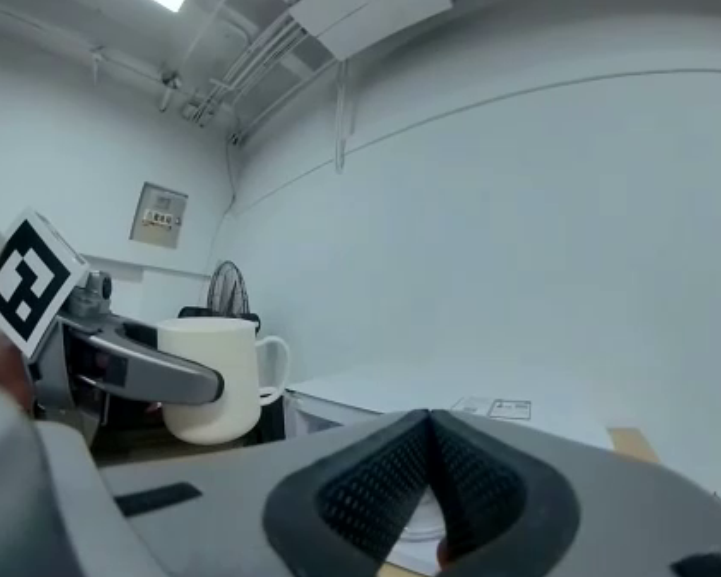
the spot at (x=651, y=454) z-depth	0.33 metres
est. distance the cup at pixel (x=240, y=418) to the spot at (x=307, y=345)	1.32 metres
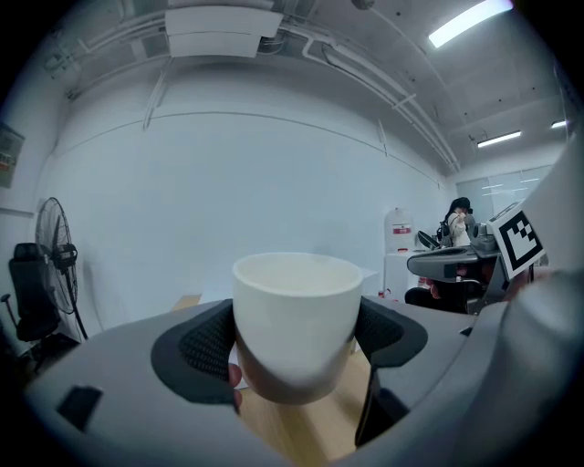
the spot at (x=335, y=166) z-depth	1.15 metres
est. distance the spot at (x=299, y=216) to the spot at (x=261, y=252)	0.38 metres
